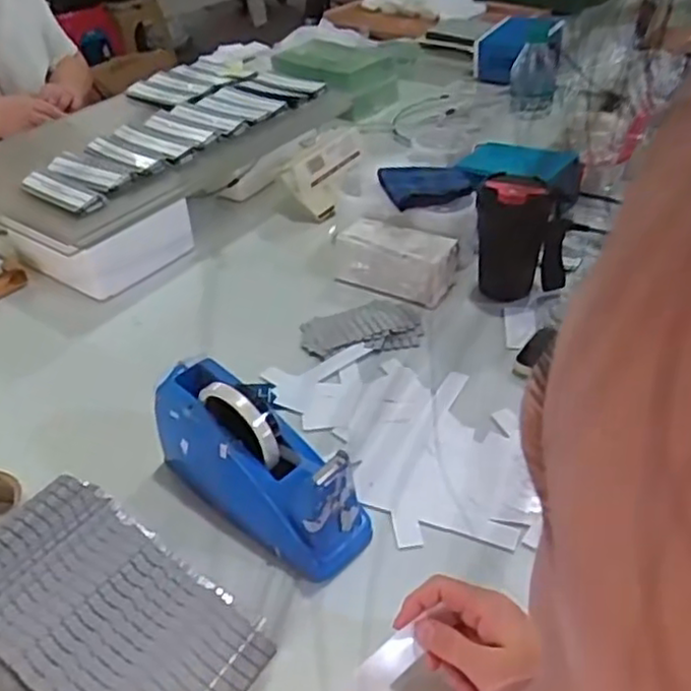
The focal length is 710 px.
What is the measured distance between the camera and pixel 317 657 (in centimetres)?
54.7

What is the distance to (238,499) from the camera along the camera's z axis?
2.028ft

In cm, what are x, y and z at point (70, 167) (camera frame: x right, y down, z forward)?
(-36.2, -23.5, 94.0)

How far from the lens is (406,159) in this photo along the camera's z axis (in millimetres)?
1048

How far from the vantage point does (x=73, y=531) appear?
0.57 metres

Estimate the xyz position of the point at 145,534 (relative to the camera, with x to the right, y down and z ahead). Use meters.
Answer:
(-0.167, 0.158, 0.598)

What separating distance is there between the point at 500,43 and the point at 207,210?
2.790 feet

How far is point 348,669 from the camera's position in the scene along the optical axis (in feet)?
1.78

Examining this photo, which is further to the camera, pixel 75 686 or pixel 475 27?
pixel 475 27

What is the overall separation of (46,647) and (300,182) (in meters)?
0.71

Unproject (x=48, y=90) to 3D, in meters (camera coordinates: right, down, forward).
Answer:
(-0.572, -0.490, 1.376)

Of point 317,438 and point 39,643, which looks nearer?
point 39,643

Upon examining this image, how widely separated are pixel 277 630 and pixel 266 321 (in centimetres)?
48.3

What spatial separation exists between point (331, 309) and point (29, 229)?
384 mm

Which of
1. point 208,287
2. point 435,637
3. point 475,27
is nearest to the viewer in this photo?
point 435,637

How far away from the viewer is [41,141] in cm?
116.5

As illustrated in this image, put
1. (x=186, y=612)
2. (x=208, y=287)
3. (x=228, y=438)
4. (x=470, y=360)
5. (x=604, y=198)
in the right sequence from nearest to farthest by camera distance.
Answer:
(x=186, y=612)
(x=228, y=438)
(x=470, y=360)
(x=208, y=287)
(x=604, y=198)

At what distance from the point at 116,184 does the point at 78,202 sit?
0.182 feet

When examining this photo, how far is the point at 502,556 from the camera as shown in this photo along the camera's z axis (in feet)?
1.99

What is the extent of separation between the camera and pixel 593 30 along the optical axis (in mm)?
1788

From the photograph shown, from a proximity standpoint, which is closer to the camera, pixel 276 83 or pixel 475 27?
pixel 276 83

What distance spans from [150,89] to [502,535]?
0.92 metres

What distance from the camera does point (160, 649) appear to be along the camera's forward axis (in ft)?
1.73
